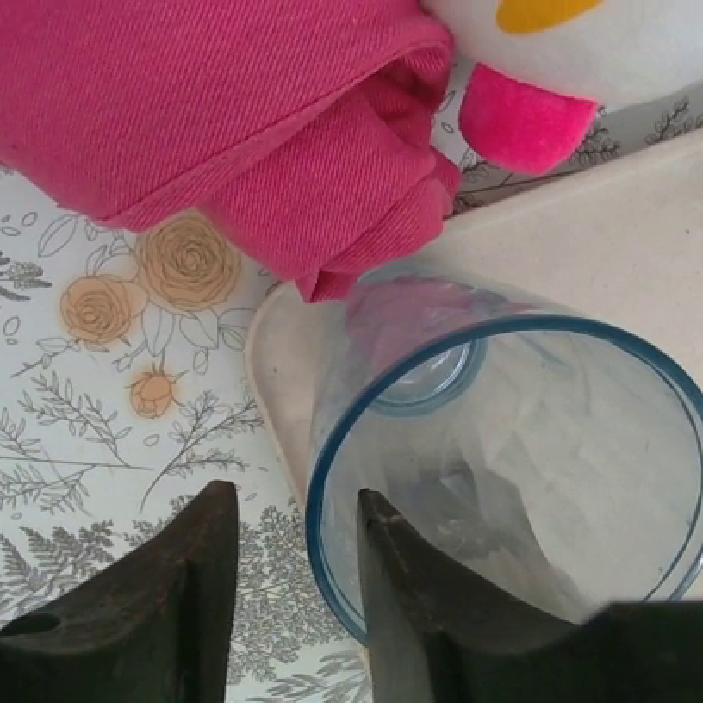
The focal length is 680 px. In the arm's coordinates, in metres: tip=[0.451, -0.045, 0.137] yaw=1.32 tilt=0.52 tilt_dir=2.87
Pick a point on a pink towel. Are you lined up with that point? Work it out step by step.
Pink towel: at (274, 116)
Spot straight below the gripper: (295, 356)
Gap right in the picture: about -0.005 m
Gap up in the picture: about 0.082 m
Picture right, in the arm's axes = (cos(yaw), sin(yaw)) = (cos(1.32), sin(1.32)) = (0.248, 0.969)
Picture up, in the arm's axes = (-sin(yaw), cos(yaw)) = (-0.969, 0.248)
Move = gap right * picture right + gap up * picture up = -0.005 * (0.248, 0.969) + 0.082 * (-0.969, 0.248) = (-0.081, 0.015) m
New position = tip + move = (0.451, -0.045) + (-0.081, 0.015) = (0.370, -0.030) m
Length of the move = sqrt((-0.081)^2 + 0.015^2) = 0.082 m
Lined up (within 0.02 m)? 0.082 >= 0.02, so no
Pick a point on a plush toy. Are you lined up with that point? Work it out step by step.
Plush toy: at (555, 59)
Spot straight below the gripper: (295, 356)
Gap right in the picture: about 0.069 m
Gap up in the picture: about 0.096 m
Picture right, in the arm's axes = (cos(yaw), sin(yaw)) = (cos(1.32), sin(1.32)) = (0.248, 0.969)
Picture up, in the arm's axes = (-sin(yaw), cos(yaw)) = (-0.969, 0.248)
Move = gap right * picture right + gap up * picture up = 0.069 * (0.248, 0.969) + 0.096 * (-0.969, 0.248) = (-0.076, 0.091) m
New position = tip + move = (0.451, -0.045) + (-0.076, 0.091) = (0.375, 0.046) m
Length of the move = sqrt((-0.076)^2 + 0.091^2) = 0.119 m
Lined up (within 0.02 m)? 0.119 >= 0.02, so no
